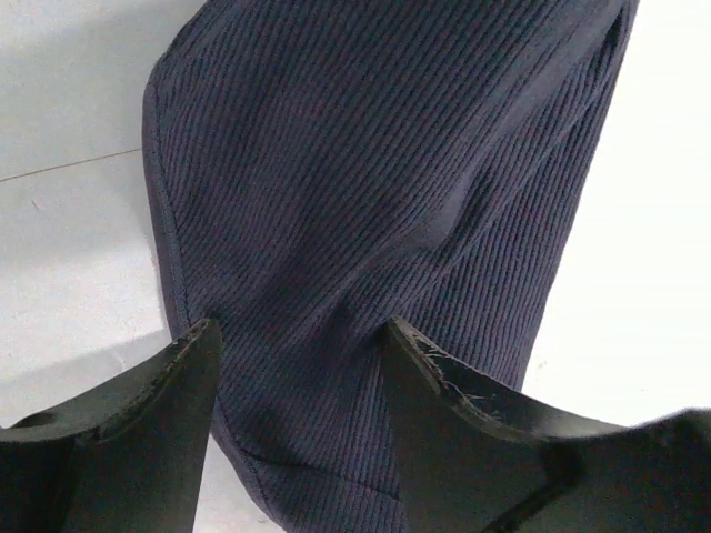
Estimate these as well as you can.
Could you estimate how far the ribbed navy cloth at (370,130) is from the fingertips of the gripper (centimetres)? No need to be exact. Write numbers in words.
Seven centimetres
